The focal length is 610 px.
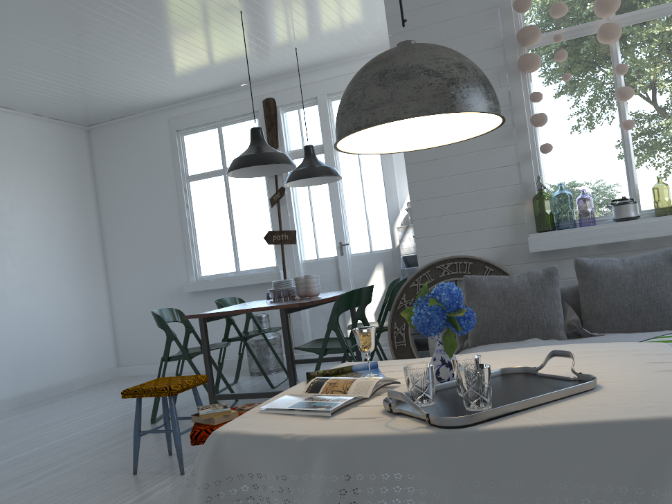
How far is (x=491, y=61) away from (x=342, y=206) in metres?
3.31

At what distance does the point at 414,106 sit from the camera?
6.19ft

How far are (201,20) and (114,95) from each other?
240 cm

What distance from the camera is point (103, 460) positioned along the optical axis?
4.42 metres

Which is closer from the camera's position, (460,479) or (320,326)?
(460,479)

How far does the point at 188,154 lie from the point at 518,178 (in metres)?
5.24

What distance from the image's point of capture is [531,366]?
7.32 ft

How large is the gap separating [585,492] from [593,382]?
38 cm

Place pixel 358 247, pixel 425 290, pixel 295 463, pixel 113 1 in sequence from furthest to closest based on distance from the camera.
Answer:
1. pixel 358 247
2. pixel 113 1
3. pixel 425 290
4. pixel 295 463

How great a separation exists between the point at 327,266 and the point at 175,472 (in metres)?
4.14

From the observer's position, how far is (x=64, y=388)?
798cm

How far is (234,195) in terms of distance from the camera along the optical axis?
8231mm

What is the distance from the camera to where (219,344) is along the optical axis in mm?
5856

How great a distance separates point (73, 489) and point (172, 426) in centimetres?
72

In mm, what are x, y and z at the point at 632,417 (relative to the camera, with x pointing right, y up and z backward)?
(716, -401, -1468)

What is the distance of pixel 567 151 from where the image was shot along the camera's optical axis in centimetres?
450

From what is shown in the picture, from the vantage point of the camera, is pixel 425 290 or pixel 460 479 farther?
pixel 425 290

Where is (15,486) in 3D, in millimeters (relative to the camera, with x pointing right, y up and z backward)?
(-2124, -1553, -4062)

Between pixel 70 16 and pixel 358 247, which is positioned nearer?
pixel 70 16

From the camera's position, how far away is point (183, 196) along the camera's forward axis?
8448mm

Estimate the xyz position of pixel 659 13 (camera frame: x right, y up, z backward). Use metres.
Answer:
(2.24, 1.65, -4.25)

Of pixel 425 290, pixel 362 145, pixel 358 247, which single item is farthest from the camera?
pixel 358 247

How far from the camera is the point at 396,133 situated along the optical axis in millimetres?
2451
